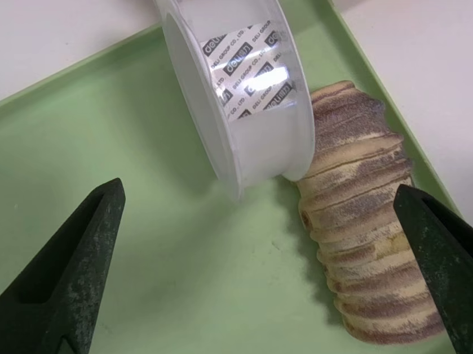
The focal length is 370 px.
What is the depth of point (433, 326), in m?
0.193
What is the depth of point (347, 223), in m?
0.191
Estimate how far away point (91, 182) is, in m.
0.221
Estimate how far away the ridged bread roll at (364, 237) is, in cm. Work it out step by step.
Physical size ~ 14.5 cm
Endpoints: (334, 84), (386, 344)
Size in pixels = sqrt((386 - 334)**2 + (344 - 84)**2) = 265 px
Depth = focal length * physical size / size in pixels = 370 * 14.5 / 265 = 20.2 cm
